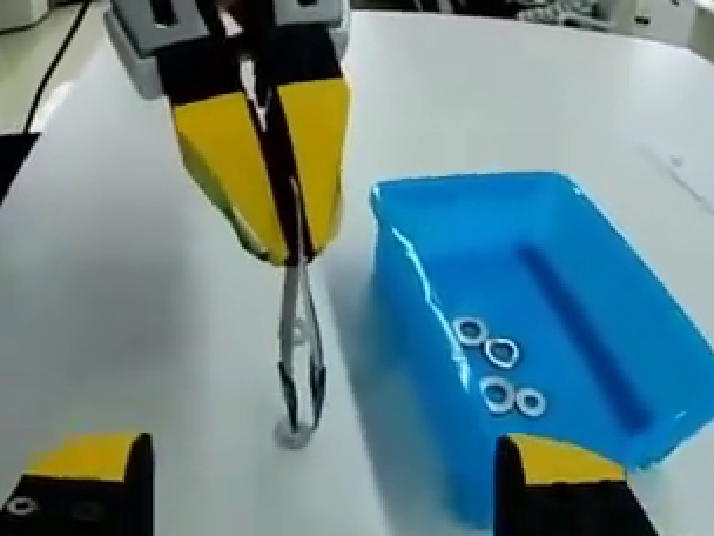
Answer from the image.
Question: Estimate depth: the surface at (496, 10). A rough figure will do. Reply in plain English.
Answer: From where the picture was taken, the surface at (496, 10) is about 203 cm away.

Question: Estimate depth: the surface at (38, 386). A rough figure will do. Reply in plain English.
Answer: From where the picture was taken, the surface at (38, 386) is about 19 cm away.

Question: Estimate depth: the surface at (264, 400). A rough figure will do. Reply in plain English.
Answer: From where the picture was taken, the surface at (264, 400) is about 21 cm away.

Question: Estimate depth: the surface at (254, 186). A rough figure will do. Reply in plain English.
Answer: From where the picture was taken, the surface at (254, 186) is about 12 cm away.

